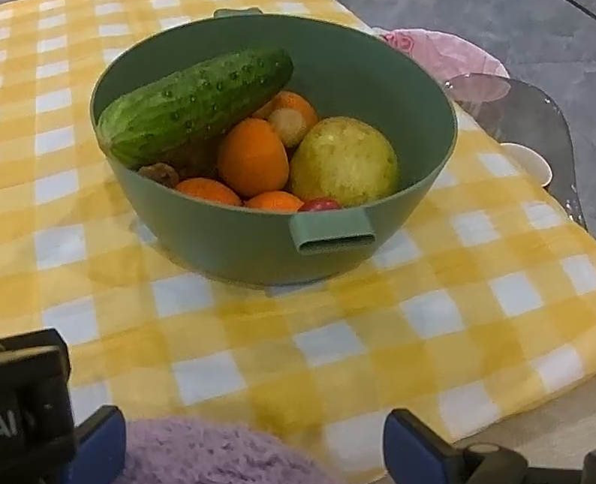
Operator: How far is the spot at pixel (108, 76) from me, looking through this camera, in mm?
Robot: 294 millimetres.
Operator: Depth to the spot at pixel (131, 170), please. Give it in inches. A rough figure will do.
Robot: 9 inches.
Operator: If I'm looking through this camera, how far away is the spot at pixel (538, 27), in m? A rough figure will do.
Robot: 1.62 metres.
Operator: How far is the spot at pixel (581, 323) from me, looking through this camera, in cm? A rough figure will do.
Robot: 30 centimetres.
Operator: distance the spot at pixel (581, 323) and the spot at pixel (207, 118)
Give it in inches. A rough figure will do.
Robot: 9 inches.
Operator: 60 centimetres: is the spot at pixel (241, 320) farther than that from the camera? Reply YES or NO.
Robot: NO.
